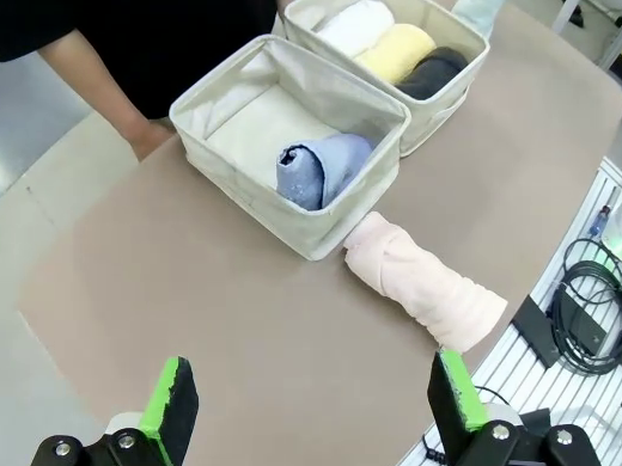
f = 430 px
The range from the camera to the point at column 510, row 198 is 0.67 m.
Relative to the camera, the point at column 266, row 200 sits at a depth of 0.54 m.
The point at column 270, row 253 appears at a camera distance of 0.62 m.
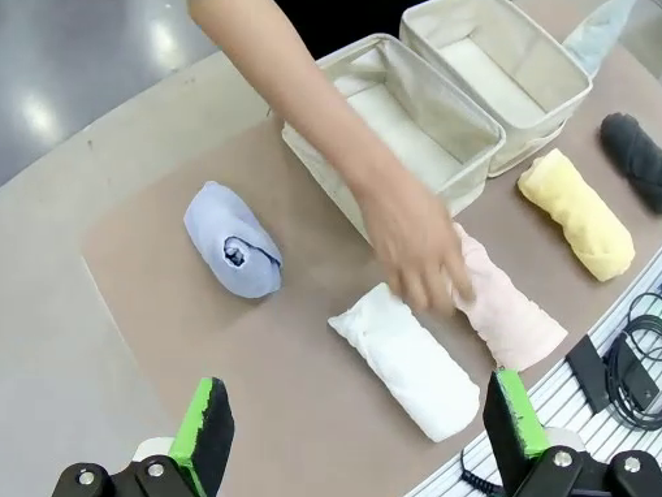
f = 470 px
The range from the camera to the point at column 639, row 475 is 0.08 m.
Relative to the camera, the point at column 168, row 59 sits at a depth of 1.97 m.
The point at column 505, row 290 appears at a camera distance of 0.58 m.
